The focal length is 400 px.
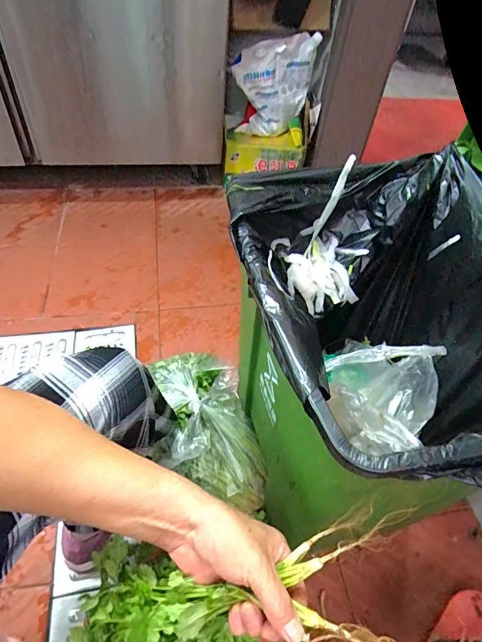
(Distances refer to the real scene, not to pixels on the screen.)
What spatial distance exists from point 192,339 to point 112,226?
620 mm

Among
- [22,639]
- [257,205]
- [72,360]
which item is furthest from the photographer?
[22,639]

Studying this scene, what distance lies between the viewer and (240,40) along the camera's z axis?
120.0 cm

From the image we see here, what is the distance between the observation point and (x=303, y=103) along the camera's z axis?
130.7cm

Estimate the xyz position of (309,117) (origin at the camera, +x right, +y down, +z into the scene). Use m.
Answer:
(0.226, -0.674, 1.318)

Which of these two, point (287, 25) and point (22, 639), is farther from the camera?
point (287, 25)

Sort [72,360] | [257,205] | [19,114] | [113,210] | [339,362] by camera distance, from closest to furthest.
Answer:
[72,360] < [257,205] < [339,362] < [19,114] < [113,210]

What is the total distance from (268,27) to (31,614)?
5.061 feet

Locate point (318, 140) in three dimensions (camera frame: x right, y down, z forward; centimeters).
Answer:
(26.2, -61.2, 134.7)

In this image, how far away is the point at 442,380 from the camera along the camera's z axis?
57.1 cm

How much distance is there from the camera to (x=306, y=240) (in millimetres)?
547

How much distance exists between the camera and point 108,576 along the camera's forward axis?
0.36 metres

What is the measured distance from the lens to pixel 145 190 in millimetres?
1527

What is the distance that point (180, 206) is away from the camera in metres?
1.46

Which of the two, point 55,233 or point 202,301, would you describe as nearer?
point 202,301

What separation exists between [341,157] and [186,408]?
3.573ft

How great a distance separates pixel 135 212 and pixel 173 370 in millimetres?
883

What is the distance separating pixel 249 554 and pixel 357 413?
0.17 meters

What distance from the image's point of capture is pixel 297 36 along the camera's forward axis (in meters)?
1.16

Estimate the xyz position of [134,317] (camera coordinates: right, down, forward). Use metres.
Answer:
(-0.290, -0.009, 1.086)

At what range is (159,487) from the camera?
0.32 metres

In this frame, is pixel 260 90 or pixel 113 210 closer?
pixel 260 90

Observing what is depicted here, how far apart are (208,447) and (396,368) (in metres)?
0.35
